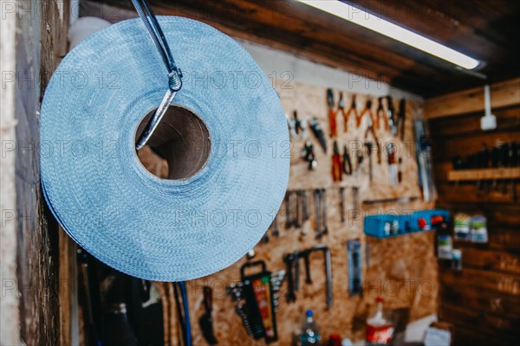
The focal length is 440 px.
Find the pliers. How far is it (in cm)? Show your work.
Position in the image: (332, 114)
Opposite edges: (328, 89), (334, 137)
Apparent size = √((334 − 328)² + (137 − 89)²) = 48 px
Real size ≈ 18.9 cm
Distance = focal length × real size ÷ apparent size = 440 × 18.9 ÷ 48 = 173.2 cm
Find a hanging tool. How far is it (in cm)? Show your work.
Position in the image: (424, 160)
Opposite edges: (419, 120), (429, 200)
Apparent size = √((429 − 419)² + (200 − 120)²) = 81 px
Real size ≈ 37.6 cm
Distance = focal length × real size ÷ apparent size = 440 × 37.6 ÷ 81 = 204.2 cm
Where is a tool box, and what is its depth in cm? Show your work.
Position in the image: (404, 222)
Opposite edges: (364, 227), (449, 216)
Apparent size = √((449 − 364)² + (227 − 216)²) = 86 px
Real size ≈ 34.8 cm
Distance = focal length × real size ÷ apparent size = 440 × 34.8 ÷ 86 = 178.0 cm
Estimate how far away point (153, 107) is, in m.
0.81
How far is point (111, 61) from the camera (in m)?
0.79
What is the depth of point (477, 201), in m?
1.97
